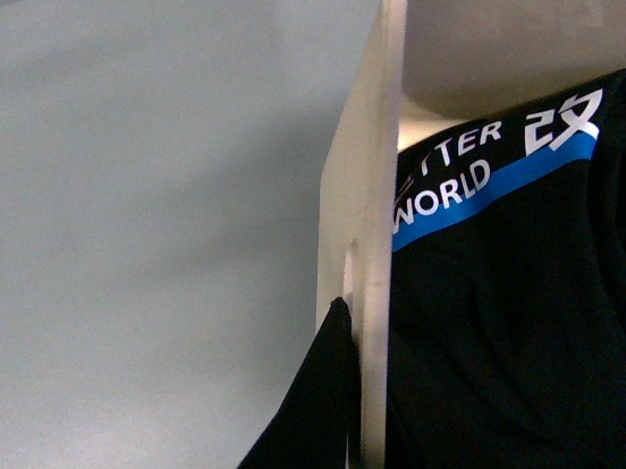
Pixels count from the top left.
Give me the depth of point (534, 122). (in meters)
0.233 m
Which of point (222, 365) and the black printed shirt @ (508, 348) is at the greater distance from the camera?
Point (222, 365)
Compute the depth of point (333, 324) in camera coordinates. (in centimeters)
8.4 cm
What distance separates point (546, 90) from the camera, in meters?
0.228 m
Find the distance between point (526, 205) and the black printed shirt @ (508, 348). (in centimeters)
7.2 cm
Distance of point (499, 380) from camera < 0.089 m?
No
